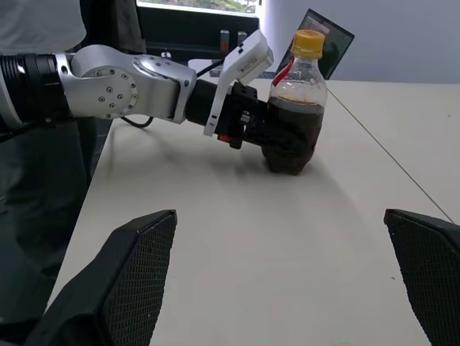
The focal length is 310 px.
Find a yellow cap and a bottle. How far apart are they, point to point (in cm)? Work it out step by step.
Yellow cap: at (309, 40), depth ≈ 30.9 cm
Bottle: at (298, 96), depth ≈ 32.9 cm
Difference across the image ≈ 5.1 cm
Depth difference = 32.9 - 30.9 = 2.0 cm
Straight-line distance = sqrt(difference across the image^2 + depth difference^2) = sqrt(5.1^2 + 2.0^2) = 5.5 cm
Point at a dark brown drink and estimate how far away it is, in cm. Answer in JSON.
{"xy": [299, 117], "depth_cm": 33.7}
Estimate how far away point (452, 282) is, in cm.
7.0
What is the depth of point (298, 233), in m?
0.301
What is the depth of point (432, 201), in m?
0.363
